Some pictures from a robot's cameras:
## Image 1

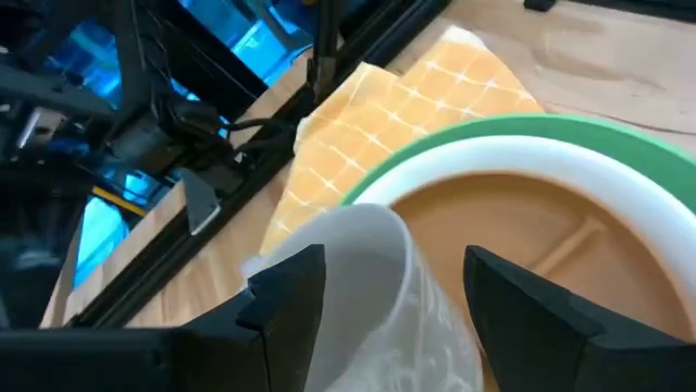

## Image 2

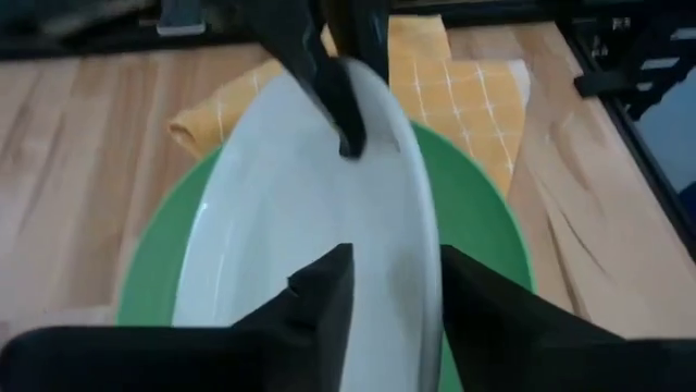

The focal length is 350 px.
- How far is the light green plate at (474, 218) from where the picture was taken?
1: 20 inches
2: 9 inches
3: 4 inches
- 2
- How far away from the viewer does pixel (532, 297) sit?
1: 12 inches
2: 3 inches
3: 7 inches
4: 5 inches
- 2
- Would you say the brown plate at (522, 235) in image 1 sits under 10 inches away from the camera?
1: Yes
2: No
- 1
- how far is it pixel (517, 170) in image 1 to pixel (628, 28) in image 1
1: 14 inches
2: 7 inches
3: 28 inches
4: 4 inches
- 2
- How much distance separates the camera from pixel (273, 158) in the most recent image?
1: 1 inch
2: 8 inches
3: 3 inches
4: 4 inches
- 2
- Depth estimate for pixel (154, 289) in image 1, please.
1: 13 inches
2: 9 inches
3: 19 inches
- 3
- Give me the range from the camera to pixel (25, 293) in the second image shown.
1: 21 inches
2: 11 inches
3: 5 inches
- 2
